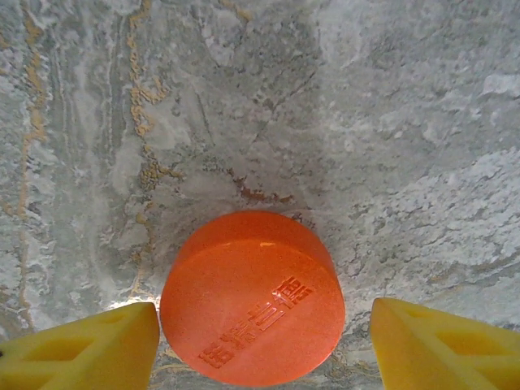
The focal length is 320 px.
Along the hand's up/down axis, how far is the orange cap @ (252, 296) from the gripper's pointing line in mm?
up by 13

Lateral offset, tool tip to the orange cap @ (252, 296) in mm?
left by 3

